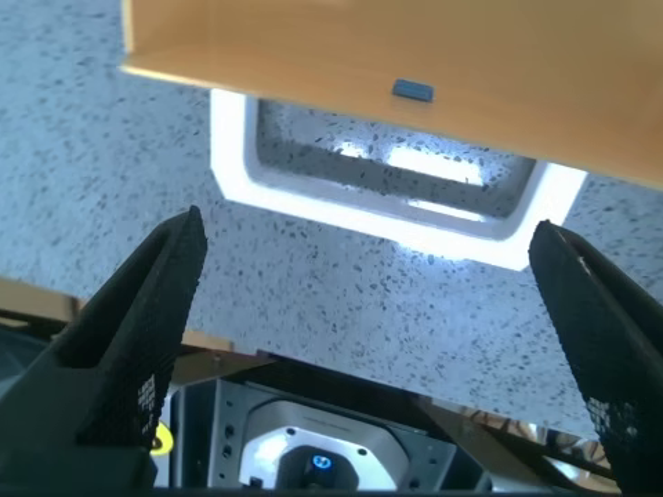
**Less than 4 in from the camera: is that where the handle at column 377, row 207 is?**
no

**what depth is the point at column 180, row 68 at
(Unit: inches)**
5.8 in

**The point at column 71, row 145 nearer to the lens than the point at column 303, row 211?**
no

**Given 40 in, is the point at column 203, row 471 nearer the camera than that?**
yes

